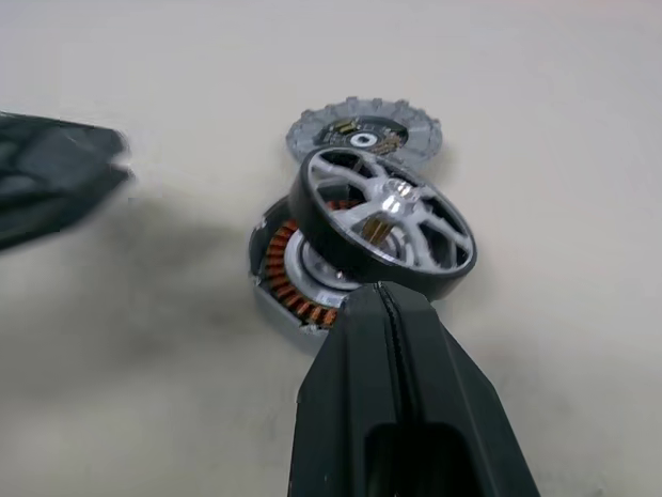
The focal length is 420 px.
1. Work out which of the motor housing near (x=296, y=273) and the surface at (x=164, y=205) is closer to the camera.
The motor housing near (x=296, y=273).
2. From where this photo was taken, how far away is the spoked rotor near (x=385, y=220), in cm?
18.7 centimetres.
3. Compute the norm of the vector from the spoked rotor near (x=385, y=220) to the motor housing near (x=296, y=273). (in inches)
1.8 inches.
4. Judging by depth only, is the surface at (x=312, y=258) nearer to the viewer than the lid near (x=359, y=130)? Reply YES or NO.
YES.
